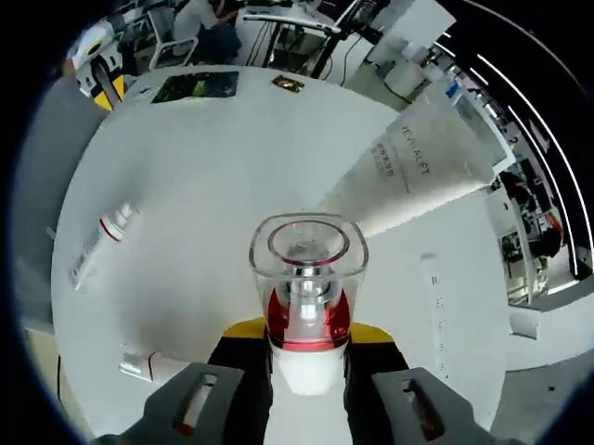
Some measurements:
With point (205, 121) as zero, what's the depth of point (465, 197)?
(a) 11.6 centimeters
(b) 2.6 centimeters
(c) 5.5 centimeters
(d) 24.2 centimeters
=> d
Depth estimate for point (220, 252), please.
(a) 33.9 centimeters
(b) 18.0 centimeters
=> b
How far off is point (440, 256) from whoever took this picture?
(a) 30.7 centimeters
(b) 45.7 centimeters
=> a
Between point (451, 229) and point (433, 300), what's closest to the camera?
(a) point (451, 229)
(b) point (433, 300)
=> b
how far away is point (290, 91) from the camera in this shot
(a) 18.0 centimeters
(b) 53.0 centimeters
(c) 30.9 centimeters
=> c
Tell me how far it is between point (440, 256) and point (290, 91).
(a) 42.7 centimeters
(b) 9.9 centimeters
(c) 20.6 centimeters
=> a
